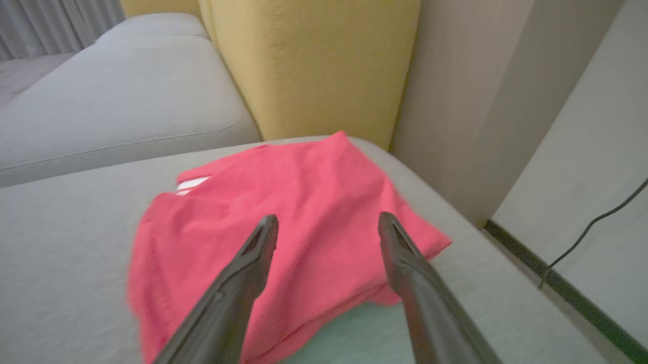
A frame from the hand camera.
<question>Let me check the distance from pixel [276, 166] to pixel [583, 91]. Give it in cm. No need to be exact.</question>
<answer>62cm.</answer>
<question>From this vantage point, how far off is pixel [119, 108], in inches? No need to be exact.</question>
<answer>19in.</answer>
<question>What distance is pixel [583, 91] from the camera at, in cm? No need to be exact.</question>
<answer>46cm.</answer>
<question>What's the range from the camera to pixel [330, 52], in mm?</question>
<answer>418mm.</answer>
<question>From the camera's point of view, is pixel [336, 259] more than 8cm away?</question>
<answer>Yes.</answer>
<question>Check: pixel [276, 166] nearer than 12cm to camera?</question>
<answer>No.</answer>
